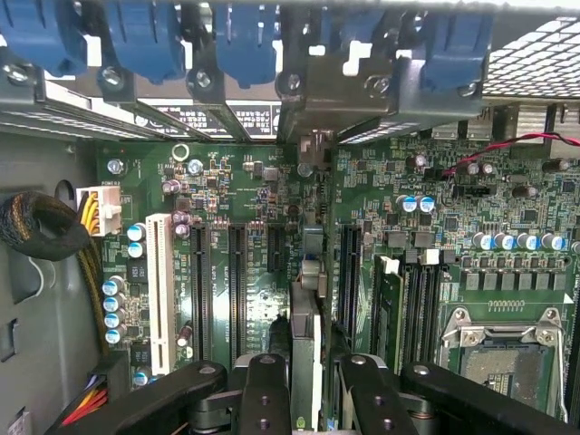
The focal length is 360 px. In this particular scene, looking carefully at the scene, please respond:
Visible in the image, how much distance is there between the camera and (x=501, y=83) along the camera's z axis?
13.7cm

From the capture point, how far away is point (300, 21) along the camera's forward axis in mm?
73

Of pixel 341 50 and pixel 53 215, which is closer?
pixel 341 50

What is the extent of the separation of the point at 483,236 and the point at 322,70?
15.6 cm

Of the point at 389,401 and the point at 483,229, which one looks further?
the point at 483,229

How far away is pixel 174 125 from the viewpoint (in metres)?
0.13

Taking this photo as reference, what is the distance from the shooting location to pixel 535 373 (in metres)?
0.21

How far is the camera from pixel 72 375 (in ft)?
0.59

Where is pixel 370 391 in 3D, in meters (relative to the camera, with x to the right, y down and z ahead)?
(0.020, 0.042, 0.088)

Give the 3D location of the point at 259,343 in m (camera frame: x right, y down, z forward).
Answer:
(-0.017, 0.070, 0.204)

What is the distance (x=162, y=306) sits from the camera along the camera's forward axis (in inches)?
7.36

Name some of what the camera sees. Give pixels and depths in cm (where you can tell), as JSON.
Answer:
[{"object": "thin green gpu card", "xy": [305, 348]}, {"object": "green motherboard", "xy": [264, 194], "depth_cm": 19.4}]

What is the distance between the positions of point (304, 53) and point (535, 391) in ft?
0.81

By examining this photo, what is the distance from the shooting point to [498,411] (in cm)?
8.1

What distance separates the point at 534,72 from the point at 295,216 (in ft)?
0.39

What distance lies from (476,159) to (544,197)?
48 millimetres

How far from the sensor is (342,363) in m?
0.11

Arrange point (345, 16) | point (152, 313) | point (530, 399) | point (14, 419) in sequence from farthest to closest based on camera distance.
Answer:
point (530, 399), point (152, 313), point (14, 419), point (345, 16)
